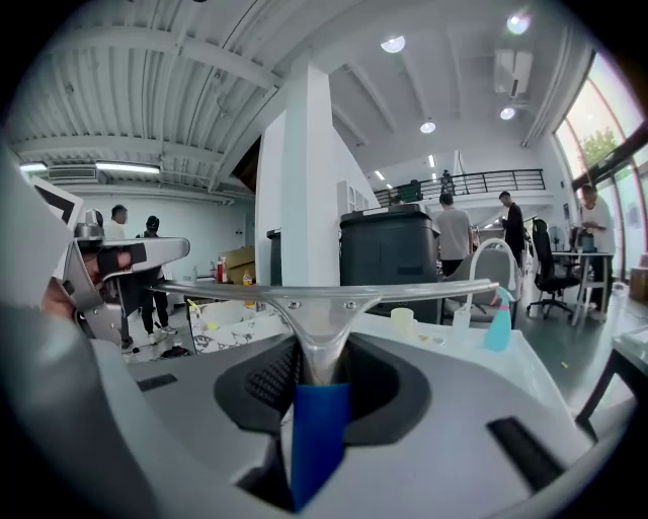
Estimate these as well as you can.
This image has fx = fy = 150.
Camera-to-point at 417,128 range? A rough figure will do.
=> The point at 417,128 sits about 410 centimeters away.
What's the depth of the point at 422,166 in this frame? A rough figure will do.
=> 475 centimeters, roughly.
For this image, determine the depth of the point at 314,334. A rough figure will do.
=> The point at 314,334 sits about 9 centimeters away.
Compute the norm of the vector from the point at 232,313 to the point at 212,187. A rough figure will do.
=> Somewhere around 302 centimeters.
What's the distance from my viewpoint to the point at 429,329? A rough figure will do.
=> Approximately 48 centimeters.
Is the camera closer to the point at 232,313 than to the point at 212,187?
=> yes
